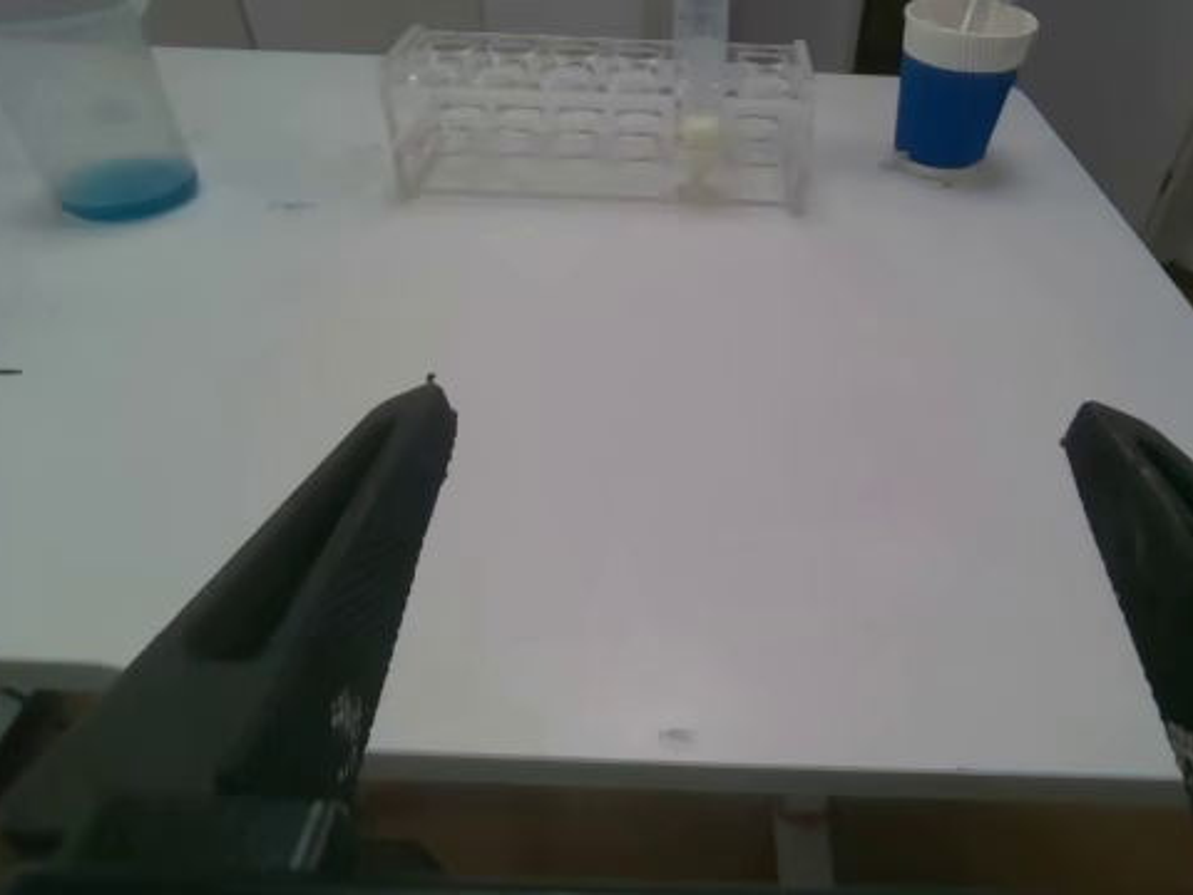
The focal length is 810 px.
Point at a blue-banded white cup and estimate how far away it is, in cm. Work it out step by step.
Position in the image: (960, 65)
Opposite edges: (900, 83), (1006, 91)
Size in the image = √((1006 − 900)² + (91 − 83)²) = 106 px
Actual size ≈ 6.3 cm
Distance = focal length × actual size ÷ size in the image = 810 × 6.3 ÷ 106 = 48.1 cm
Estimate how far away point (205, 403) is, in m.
0.340
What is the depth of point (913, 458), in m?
0.330
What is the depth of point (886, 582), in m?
0.284
